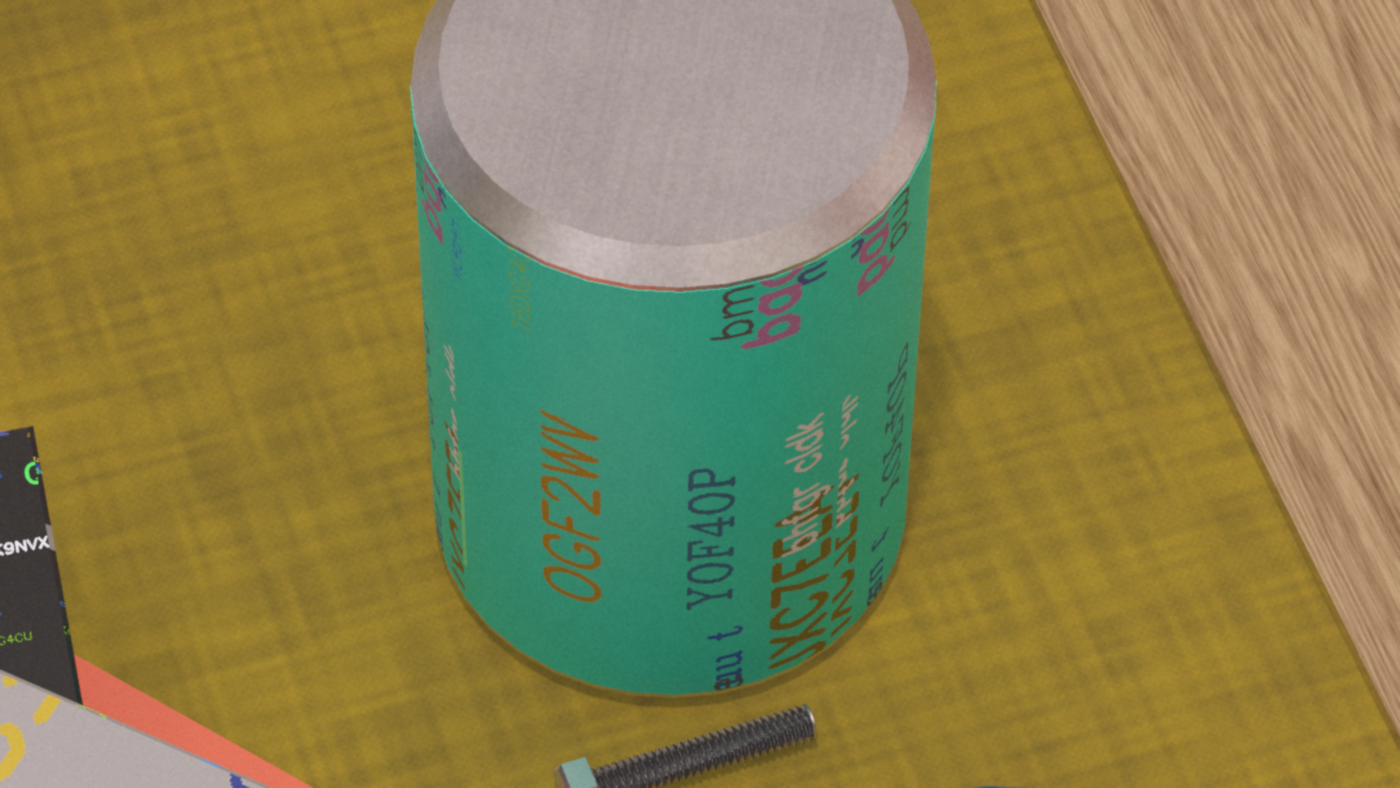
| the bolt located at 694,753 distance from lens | 0.762m |
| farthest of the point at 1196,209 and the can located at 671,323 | the point at 1196,209 |
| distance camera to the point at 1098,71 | 1.671m |
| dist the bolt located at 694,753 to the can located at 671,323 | 0.092m |
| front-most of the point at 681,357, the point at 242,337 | the point at 681,357 |
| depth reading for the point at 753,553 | 0.744m |
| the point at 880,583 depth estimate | 0.780m |
